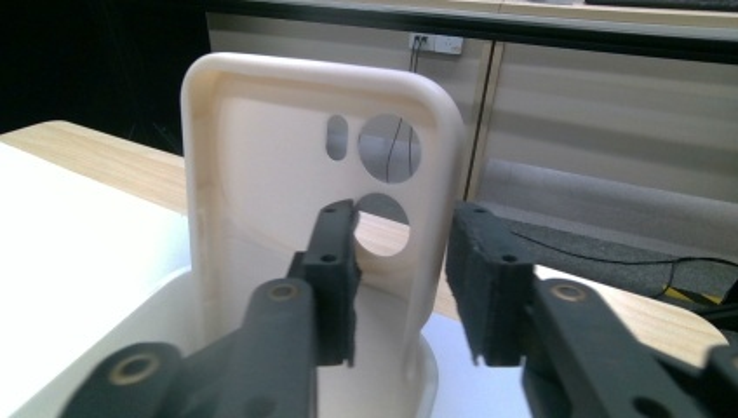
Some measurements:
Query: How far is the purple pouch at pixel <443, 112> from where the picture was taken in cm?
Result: I can't see the purple pouch here.
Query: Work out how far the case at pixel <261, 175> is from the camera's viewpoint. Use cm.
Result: 11.7 centimeters
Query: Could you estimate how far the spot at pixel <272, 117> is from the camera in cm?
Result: 10.9 centimeters
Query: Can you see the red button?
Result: no
